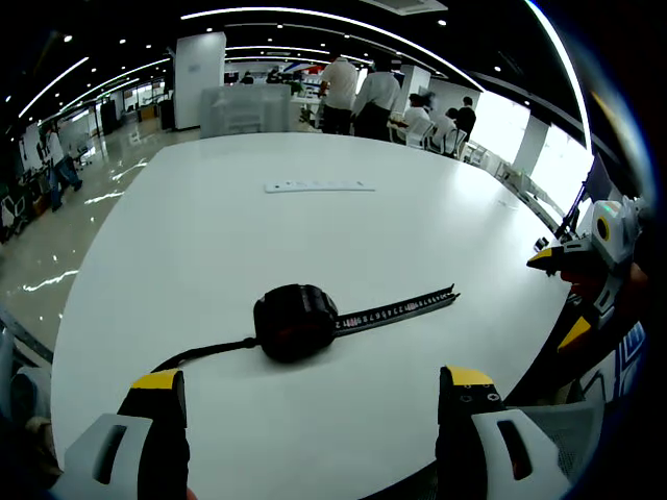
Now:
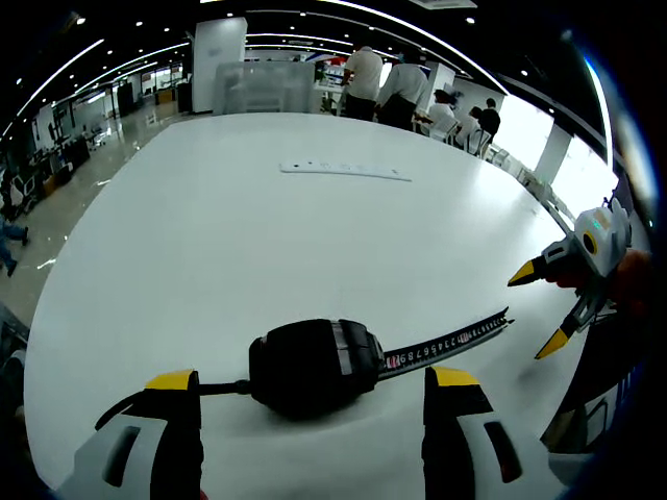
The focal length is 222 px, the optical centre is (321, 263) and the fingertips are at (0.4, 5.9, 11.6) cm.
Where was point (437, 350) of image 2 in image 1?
[386, 315]
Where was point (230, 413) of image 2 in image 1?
[241, 363]
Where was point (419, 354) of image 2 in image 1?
[372, 318]
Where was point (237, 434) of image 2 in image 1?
[246, 377]
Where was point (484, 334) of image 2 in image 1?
[430, 305]
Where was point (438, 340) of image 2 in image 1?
[386, 307]
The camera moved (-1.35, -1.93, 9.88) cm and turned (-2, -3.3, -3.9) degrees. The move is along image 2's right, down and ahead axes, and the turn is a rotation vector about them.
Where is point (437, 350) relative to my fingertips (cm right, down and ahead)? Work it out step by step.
Match in image 1: (386, 315)
Lens distortion: too large to triangulate
Depth ≈ 19.0 cm
Right of the camera ≈ 11.7 cm
Down from the camera ≈ 8.8 cm
Offset = (right, down, depth) - fingertips = (11.7, 8.8, 19.0) - (0.4, 5.9, 11.6) = (11.3, 2.9, 7.4) cm
If I closed now, would that point be between the fingertips? no
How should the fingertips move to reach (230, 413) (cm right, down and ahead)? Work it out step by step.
Match in image 1: (241, 363)
Lens distortion: too large to triangulate
Depth ≈ 13.6 cm
Right of the camera ≈ -7.2 cm
Down from the camera ≈ 11.9 cm
Offset = (right, down, depth) - fingertips = (-7.2, 11.9, 13.6) - (0.4, 5.9, 11.6) = (-7.6, 6.0, 2.0) cm
If I closed now, would that point be between the fingertips? no
